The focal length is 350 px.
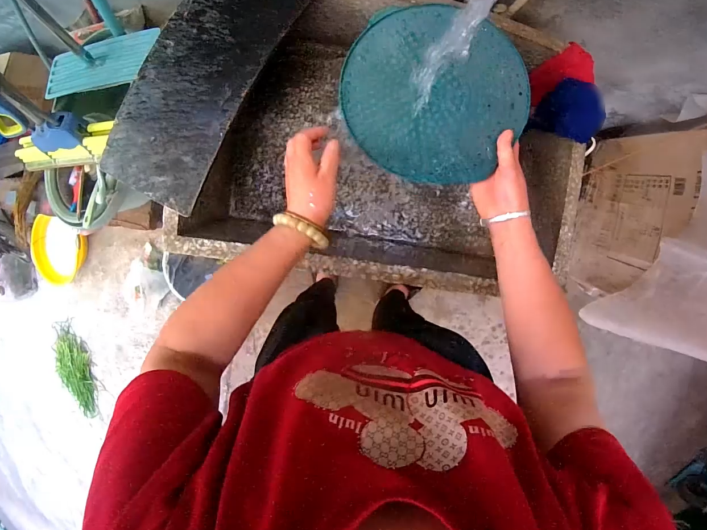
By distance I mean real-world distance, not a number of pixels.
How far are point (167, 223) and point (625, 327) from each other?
3.386 ft

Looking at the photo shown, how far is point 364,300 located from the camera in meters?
1.28

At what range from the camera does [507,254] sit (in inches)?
15.65

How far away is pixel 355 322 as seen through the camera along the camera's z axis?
1247 millimetres

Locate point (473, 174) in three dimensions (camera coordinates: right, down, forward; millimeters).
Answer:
(157, -121, 432)

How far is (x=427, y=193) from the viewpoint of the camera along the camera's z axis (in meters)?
0.67

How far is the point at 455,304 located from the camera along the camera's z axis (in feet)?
4.18

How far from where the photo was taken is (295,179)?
15.63 inches

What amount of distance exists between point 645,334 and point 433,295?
75.4 cm

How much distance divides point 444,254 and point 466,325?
0.70 meters

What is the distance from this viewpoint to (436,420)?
24.1 cm

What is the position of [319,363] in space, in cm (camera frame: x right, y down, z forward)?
(-3.1, 8.4, 29.2)

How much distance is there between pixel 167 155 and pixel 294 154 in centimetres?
19.4

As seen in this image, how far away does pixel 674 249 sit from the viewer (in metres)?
0.66

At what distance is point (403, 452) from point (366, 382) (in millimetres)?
69

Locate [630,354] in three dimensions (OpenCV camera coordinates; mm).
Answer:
(1262, 415, 1190)

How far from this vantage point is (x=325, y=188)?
0.40 metres

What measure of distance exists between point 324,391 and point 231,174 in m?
0.53
